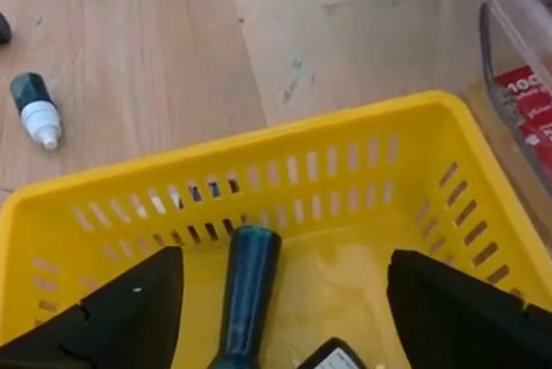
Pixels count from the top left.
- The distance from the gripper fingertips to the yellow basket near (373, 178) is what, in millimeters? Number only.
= 70
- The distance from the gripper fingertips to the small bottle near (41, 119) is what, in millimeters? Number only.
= 172
